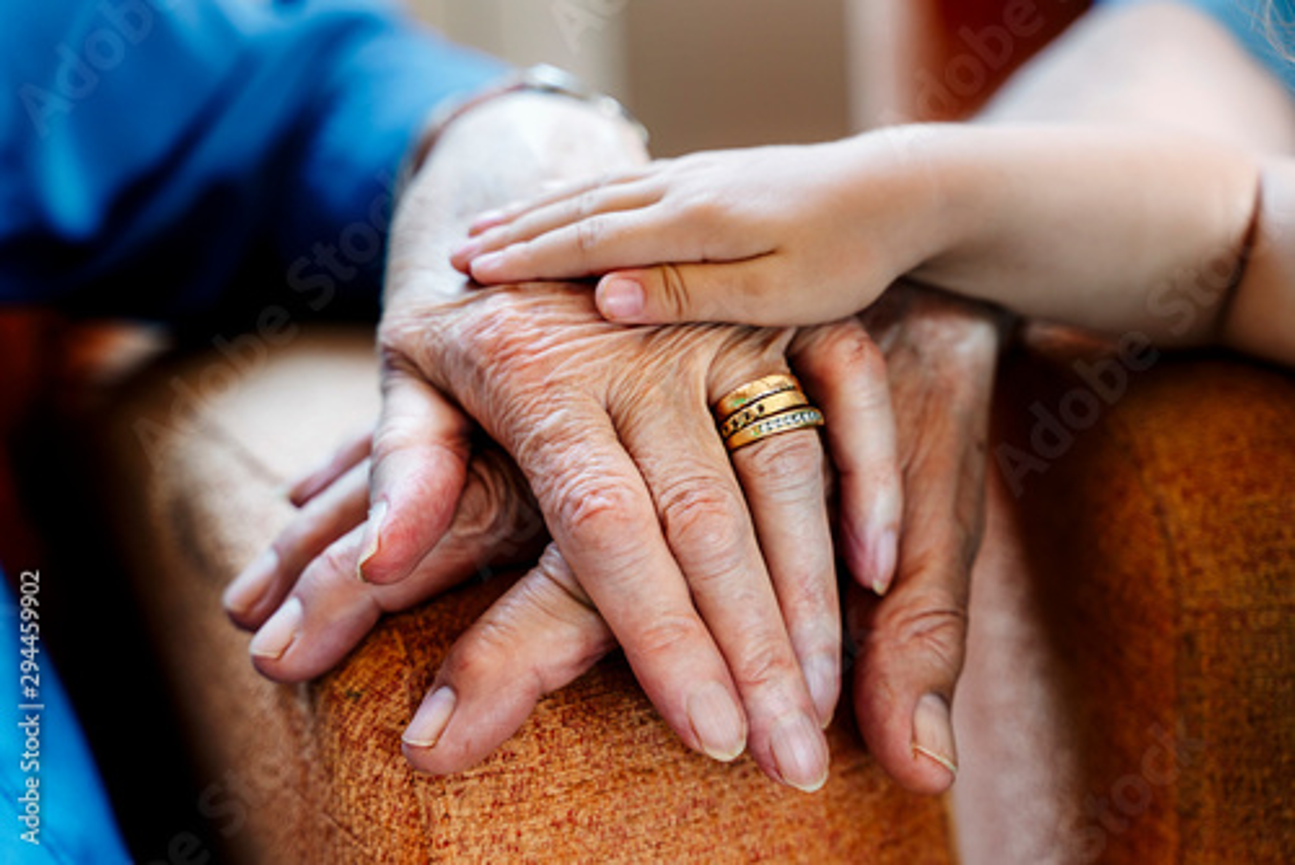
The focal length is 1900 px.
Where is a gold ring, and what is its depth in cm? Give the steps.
Position in the image: (775, 426)
Edge pixels: (726, 441), (822, 413)
Size in the image = sqrt((822 - 726)^2 + (441 - 413)^2) = 100 px
Real size ≈ 2.1 cm
Distance from the camera = focal length * real size / size in the image = 1900 * 2.1 / 100 = 39.9 cm
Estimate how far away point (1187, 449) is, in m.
0.42
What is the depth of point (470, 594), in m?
0.40
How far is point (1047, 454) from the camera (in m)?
0.45
